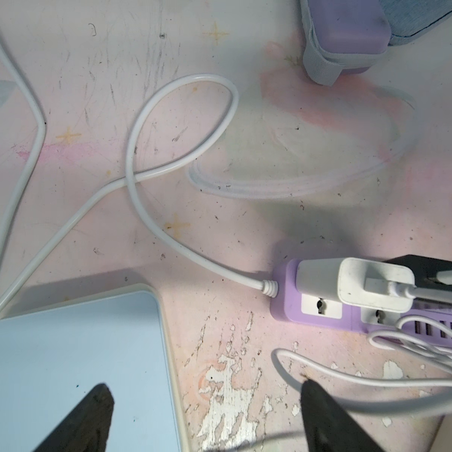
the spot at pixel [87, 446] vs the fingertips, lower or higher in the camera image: Lower.
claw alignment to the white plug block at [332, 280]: Right 7.6 centimetres / up 0.1 centimetres.
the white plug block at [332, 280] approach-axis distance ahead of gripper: 6.2 centimetres.
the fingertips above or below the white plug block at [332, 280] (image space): Below.
